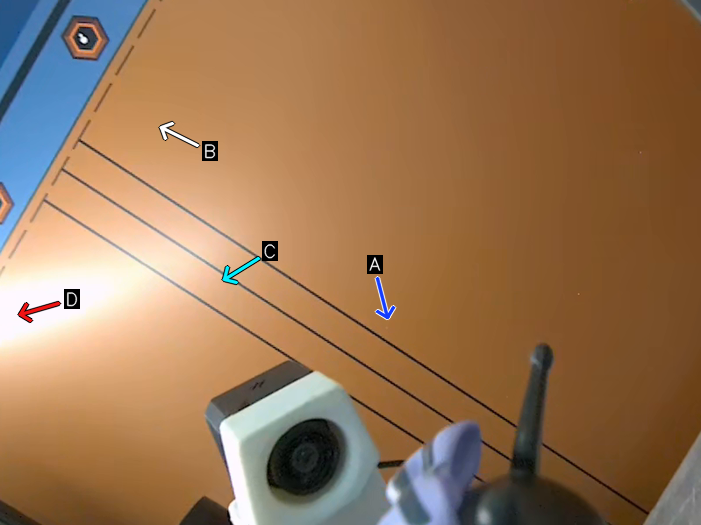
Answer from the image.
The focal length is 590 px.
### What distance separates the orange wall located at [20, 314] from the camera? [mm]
776

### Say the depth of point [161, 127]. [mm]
723

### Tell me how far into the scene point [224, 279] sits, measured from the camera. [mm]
725

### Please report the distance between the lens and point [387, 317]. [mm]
690

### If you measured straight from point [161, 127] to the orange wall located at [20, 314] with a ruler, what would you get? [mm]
248

